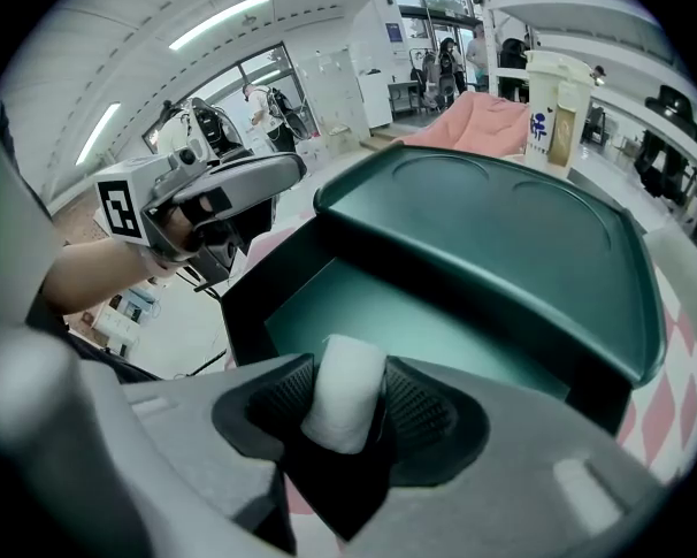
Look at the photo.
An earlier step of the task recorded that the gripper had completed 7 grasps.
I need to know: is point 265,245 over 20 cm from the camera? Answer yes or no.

Yes

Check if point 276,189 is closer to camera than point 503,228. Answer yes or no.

No

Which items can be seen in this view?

The view includes a green container, a white cylindrical object, a lidded cup, a pink cloth, a second hand-held gripper with a black-and-white marker, and several people in the background.

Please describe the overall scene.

A gripper in the foreground holds a white object in front of an open dark green container on a table with a pink and white diamond-patterned covering. A second hand-held device with a black-and-white marker is visible on the left. Several people stand in the background of a bright indoor room.

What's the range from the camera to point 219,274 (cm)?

Approx. 17.1 cm

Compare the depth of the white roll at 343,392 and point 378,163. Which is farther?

Point 378,163

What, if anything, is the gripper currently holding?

A small white cylindrical object

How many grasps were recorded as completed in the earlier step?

7 grasps

